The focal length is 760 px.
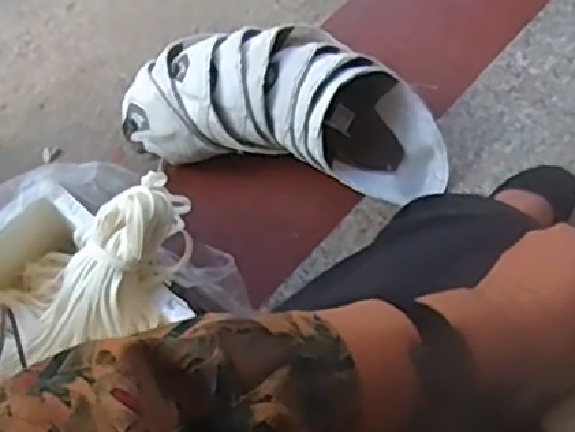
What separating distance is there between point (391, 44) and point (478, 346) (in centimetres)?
73.8

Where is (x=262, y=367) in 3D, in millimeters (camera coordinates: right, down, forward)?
(-10, 63, 329)

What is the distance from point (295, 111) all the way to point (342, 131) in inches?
3.52

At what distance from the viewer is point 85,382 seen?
299mm

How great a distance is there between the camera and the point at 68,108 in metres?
1.065

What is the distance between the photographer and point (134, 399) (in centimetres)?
28.4

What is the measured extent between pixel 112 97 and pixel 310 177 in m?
0.310

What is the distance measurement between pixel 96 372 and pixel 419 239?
0.285 m

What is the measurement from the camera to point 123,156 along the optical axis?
3.363 ft

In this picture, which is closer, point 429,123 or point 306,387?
point 306,387

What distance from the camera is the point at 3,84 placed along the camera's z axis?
1098 millimetres

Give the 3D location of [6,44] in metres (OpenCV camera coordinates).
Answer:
(-0.414, -0.254, 1.123)

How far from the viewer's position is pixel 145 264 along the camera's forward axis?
2.539 feet

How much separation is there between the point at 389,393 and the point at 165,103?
62.3 centimetres

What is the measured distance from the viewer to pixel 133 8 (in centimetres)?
114.7

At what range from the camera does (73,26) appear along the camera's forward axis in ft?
3.735

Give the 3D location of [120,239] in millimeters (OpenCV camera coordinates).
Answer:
(-158, 22, 734)

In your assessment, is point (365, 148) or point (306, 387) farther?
point (365, 148)

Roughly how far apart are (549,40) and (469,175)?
0.257m

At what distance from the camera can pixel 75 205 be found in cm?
80.0
